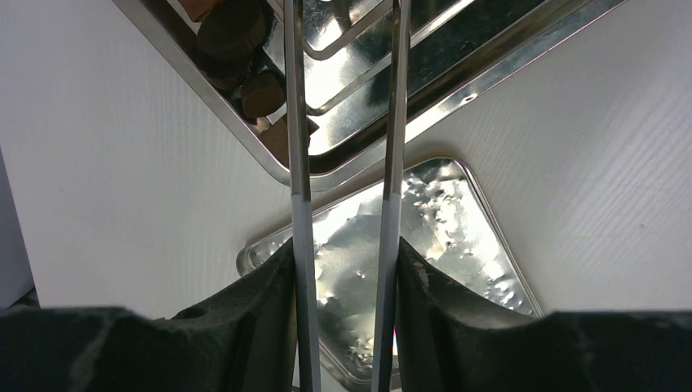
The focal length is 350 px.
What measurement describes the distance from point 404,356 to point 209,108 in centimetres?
17.6

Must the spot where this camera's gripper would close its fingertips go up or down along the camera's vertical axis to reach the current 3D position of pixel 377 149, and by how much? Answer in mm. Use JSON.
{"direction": "up", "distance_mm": 47}

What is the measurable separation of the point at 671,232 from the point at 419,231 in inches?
6.17

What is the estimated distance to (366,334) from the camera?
0.294m

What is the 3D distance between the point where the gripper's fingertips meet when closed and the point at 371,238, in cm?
10.1

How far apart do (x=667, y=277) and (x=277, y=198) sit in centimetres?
27.1

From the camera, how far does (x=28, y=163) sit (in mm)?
256

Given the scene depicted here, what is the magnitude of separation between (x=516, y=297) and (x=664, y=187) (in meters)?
0.114

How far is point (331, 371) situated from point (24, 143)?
29.7 centimetres

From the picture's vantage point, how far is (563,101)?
19.2 centimetres

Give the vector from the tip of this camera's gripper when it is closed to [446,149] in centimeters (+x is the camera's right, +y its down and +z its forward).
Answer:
(6.0, -4.7, 6.4)

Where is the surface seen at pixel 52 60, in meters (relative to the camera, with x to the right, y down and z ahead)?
(-0.184, -0.084, 0.216)

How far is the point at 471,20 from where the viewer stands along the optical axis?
178 millimetres

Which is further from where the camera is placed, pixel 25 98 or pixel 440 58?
pixel 25 98

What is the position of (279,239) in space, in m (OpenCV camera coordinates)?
(-0.053, 0.031, 0.259)

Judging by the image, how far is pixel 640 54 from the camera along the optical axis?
0.582ft

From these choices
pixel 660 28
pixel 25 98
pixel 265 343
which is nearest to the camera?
pixel 265 343

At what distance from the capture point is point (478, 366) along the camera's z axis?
53 millimetres

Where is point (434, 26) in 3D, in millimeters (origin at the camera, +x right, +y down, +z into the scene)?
(43, -88, 182)

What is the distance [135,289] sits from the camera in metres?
0.308

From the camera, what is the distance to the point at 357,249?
0.835 feet

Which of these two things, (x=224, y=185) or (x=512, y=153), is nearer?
(x=512, y=153)

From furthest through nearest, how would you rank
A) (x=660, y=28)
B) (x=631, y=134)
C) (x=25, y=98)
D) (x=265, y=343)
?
(x=25, y=98), (x=631, y=134), (x=660, y=28), (x=265, y=343)

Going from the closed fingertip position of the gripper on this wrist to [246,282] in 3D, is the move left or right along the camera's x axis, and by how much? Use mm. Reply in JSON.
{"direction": "left", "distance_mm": 26}

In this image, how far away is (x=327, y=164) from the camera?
22.1 cm

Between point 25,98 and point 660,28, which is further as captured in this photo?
point 25,98

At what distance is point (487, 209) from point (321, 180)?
10.8 cm
